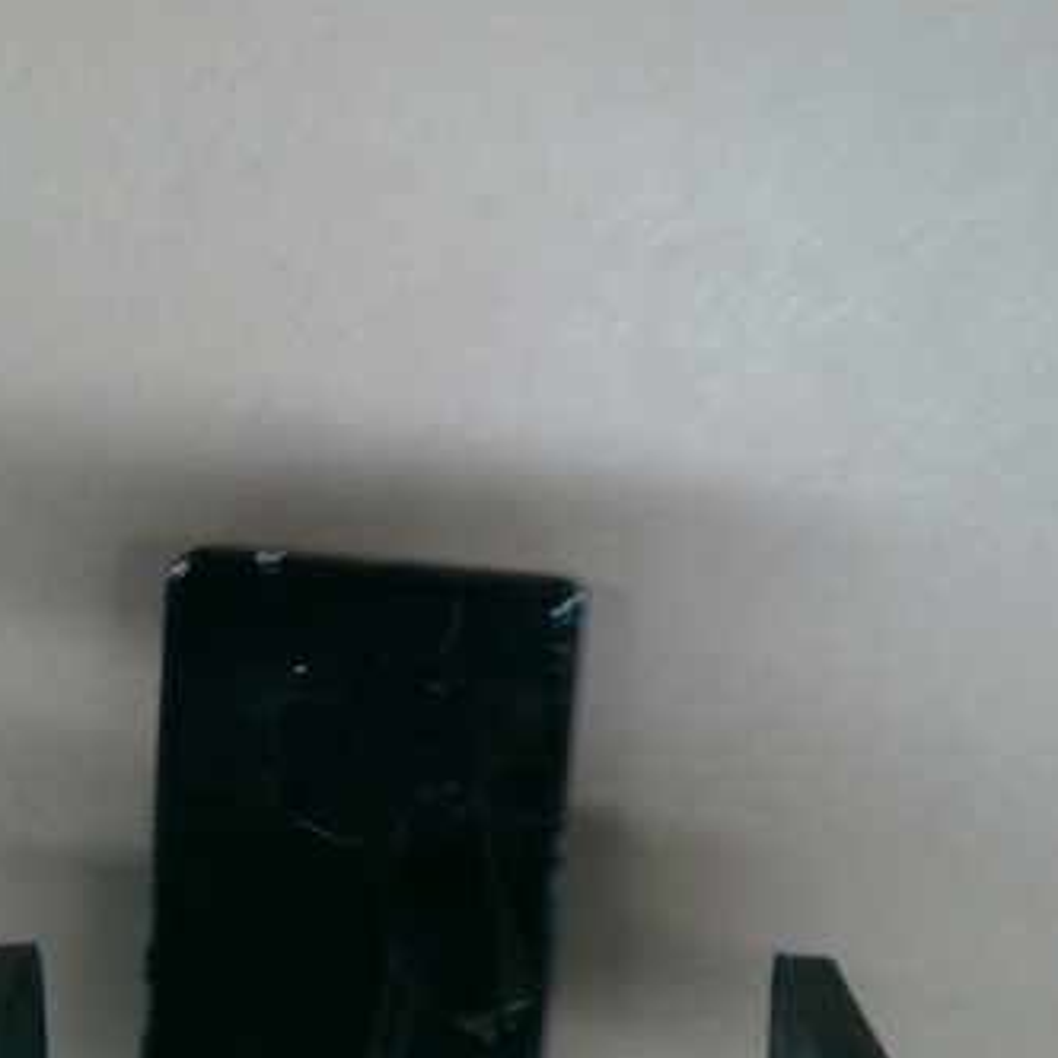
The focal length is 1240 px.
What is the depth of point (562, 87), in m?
0.21
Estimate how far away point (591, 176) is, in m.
0.21
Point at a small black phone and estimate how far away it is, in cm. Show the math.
Position in the image: (368, 718)
Opposite edges: (150, 916), (551, 940)
Apparent size = √((551 - 150)² + (940 - 916)²) = 402 px
True size ≈ 6.7 cm
Distance from the camera = focal length · true size / apparent size = 1240 · 6.7 / 402 = 20.7 cm
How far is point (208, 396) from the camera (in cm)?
21.8
